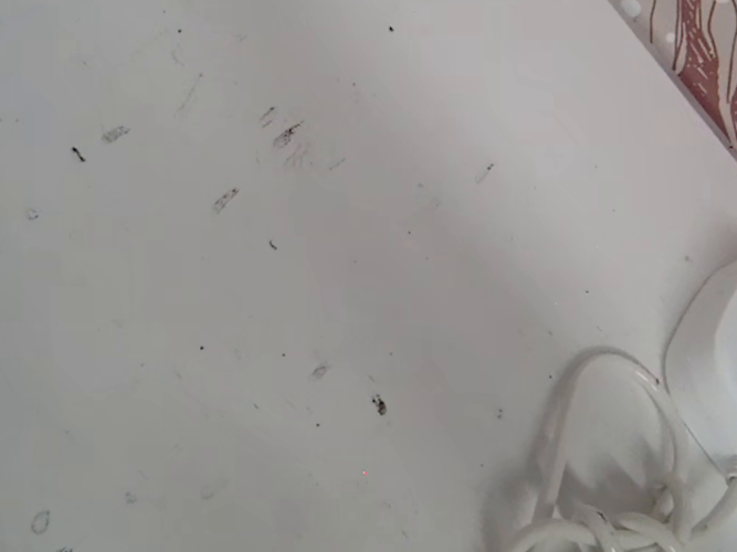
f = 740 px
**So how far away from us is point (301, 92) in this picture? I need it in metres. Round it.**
0.29 metres, roughly.

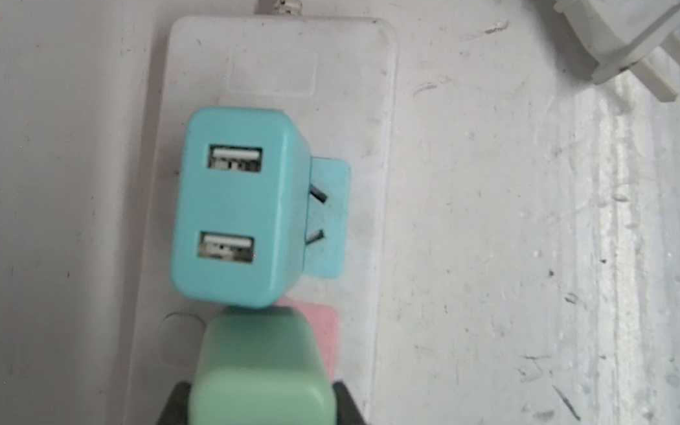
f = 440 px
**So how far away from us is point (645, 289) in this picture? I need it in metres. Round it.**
0.17 metres, roughly.

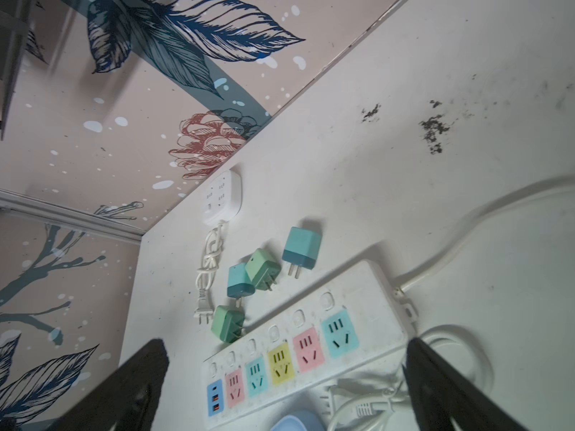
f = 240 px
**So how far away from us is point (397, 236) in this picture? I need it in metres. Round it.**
0.27 metres, roughly.

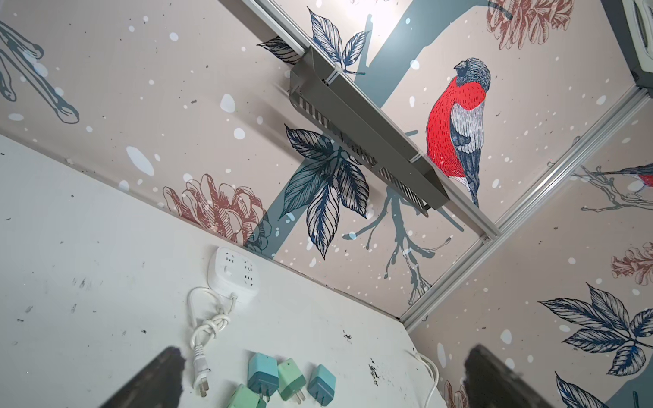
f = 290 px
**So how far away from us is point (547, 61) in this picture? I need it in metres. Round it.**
0.72 metres, roughly.

